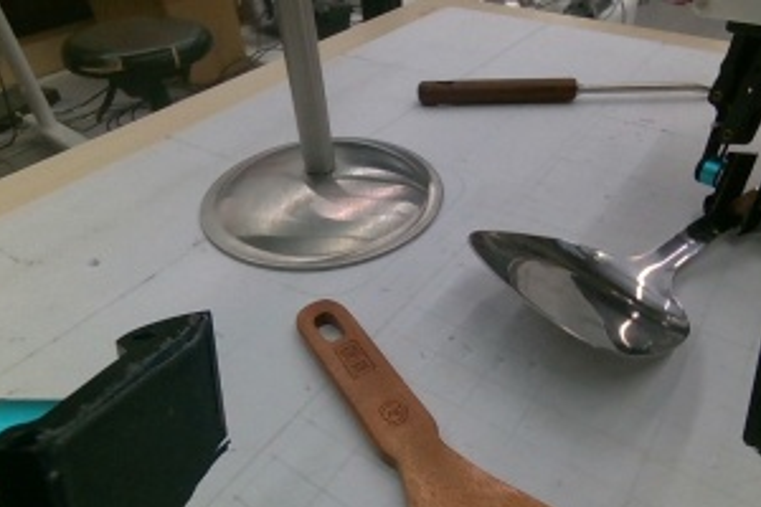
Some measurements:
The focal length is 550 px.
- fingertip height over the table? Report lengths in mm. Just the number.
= 103
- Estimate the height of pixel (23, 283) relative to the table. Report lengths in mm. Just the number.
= 0
